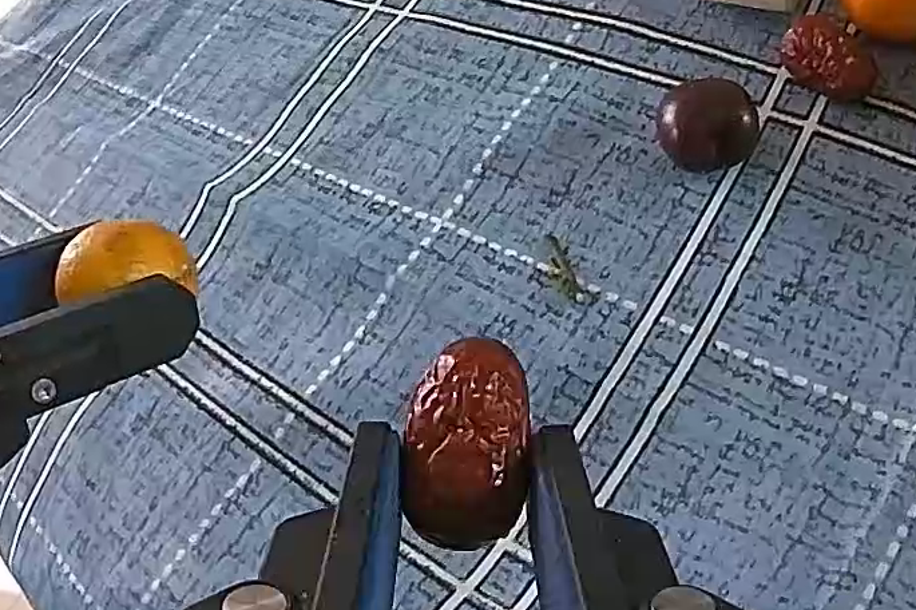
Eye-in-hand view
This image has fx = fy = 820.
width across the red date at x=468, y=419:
18 mm
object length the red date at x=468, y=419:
32 mm
